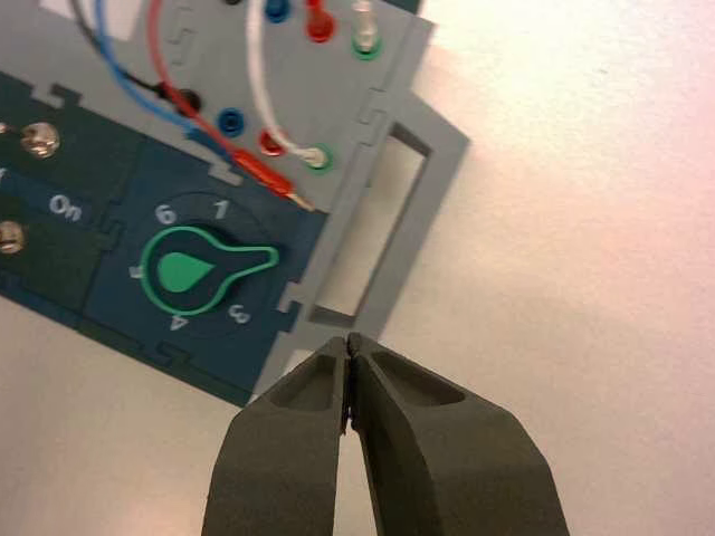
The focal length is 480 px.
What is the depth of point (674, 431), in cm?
30.4
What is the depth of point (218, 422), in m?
0.332
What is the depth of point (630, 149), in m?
0.287
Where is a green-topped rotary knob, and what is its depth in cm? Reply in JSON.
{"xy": [186, 273], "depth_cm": 21.4}
